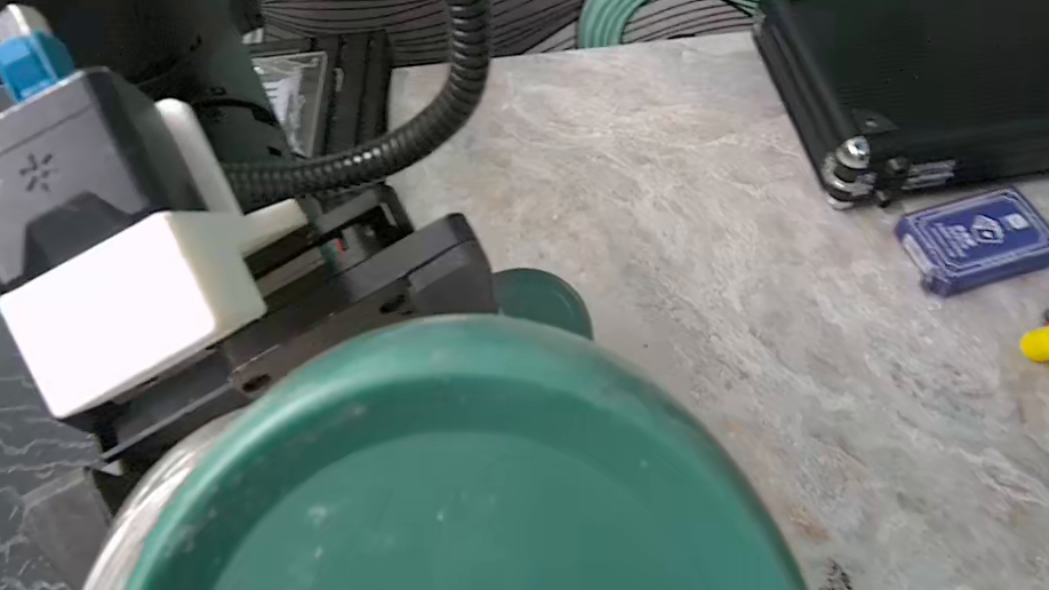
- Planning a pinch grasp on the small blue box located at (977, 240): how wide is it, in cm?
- Approx. 6.1 centimeters.
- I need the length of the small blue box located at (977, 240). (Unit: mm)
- Approx. 101 millimeters.
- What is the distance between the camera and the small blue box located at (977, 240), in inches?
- Approx. 21.8 inches.
